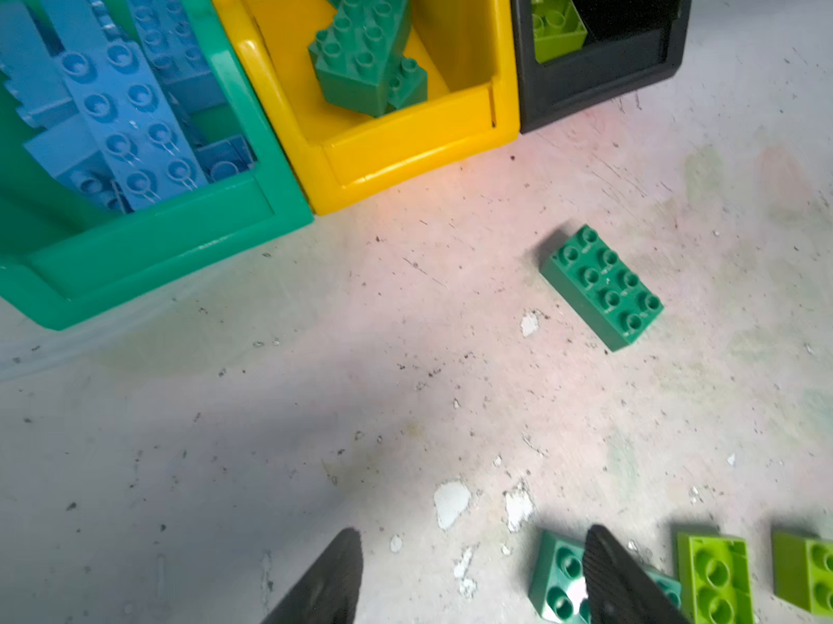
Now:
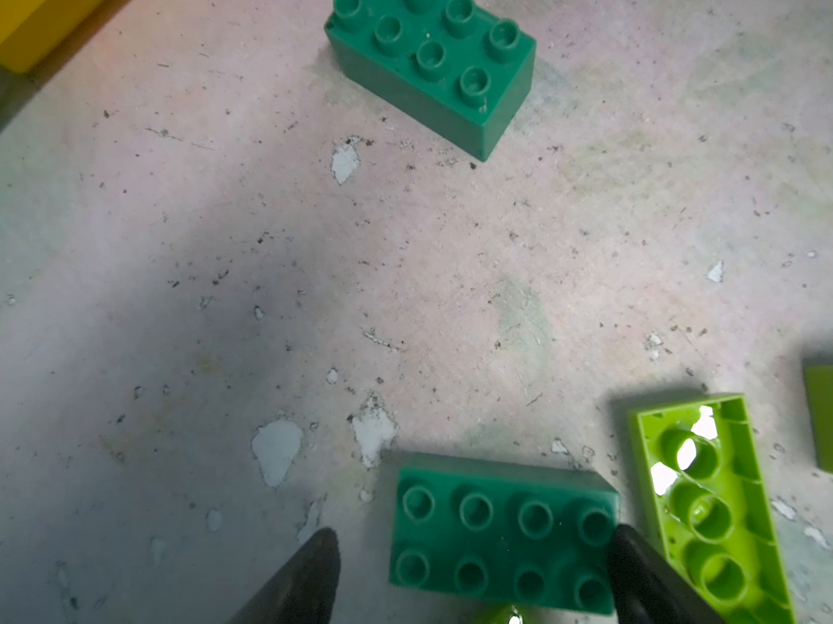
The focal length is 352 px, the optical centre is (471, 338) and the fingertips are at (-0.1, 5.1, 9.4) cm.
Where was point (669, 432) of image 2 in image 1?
[701, 552]
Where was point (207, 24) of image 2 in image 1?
[458, 208]
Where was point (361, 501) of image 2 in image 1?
[502, 554]
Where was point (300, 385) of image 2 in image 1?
[475, 461]
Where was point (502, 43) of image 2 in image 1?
[650, 306]
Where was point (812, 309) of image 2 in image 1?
[778, 496]
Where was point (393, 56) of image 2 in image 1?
[587, 287]
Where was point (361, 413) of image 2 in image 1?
[512, 491]
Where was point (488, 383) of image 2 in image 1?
[596, 492]
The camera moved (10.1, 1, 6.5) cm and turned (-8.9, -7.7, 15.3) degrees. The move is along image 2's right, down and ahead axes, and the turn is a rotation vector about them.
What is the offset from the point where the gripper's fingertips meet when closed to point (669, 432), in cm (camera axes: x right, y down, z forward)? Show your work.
In image 1: (701, 552)
Lens distortion: small
Without the rotation = (701, 552) rotated by (8.9, 7.7, -15.3) degrees = (801, 428)
Shift in x = 801 - 669 = 132 px
Pixels from centre = 801 - 471 = 330 px
Depth = (focal length * move right - pixels from centre * move ahead) / shift = (352 * 10.1 - 330 * 6.5) / 132 = (3555.2 - 2145) / 132 = 1410.2 / 132 = 10.7 cm
Right of the camera ~ 6.0 cm
Down from the camera ~ 2.7 cm
From the fingertips = (right, down, depth) - fingertips = (6.0, 2.7, 10.7) - (-0.1, 5.1, 9.4) = (6.1, -2.4, 1.3) cm
Would closing now pinch that exact spot? no
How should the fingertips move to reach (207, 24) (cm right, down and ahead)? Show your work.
In image 1: (458, 208)
Lens distortion: small
Without the rotation = (458, 208) rotated by (8.9, 7.7, -15.3) degrees = (462, 145)
Shift in x = 462 - 207 = 255 px
Pixels from centre = 462 - 471 = -9 px
Depth = (focal length * move right - pixels from centre * move ahead) / shift = (352 * 10.1 - (-9) * 6.5) / 255 = (3555.2 - (-58.5)) / 255 = 3613.7 / 255 = 14.2 cm
Right of the camera ~ -10.6 cm
Down from the camera ~ -11.9 cm
From the fingertips = (right, down, depth) - fingertips = (-10.6, -11.9, 14.2) - (-0.1, 5.1, 9.4) = (-10.5, -17.0, 4.8) cm
Would closing now pinch that exact spot? no
